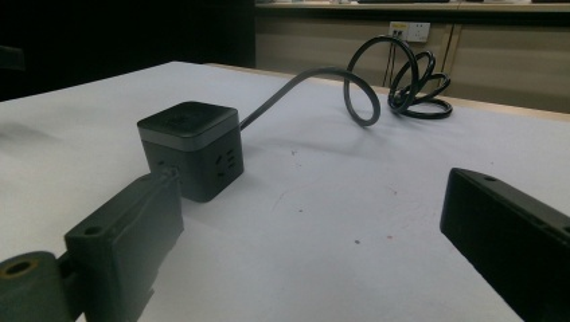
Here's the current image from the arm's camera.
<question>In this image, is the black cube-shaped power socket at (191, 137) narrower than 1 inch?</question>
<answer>no</answer>
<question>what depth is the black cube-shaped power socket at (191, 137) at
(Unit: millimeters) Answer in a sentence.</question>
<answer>Along the camera's viewing axis, the black cube-shaped power socket at (191, 137) is 195 millimeters out.</answer>
